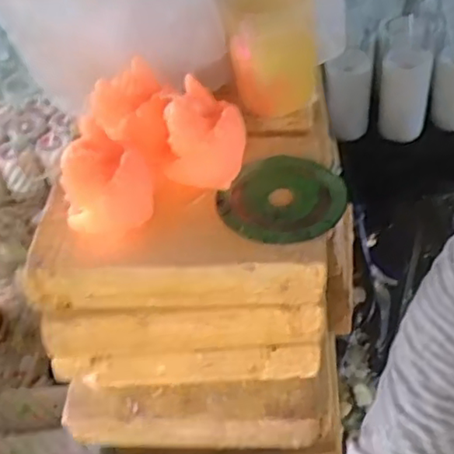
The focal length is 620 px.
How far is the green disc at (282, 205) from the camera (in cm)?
45.6
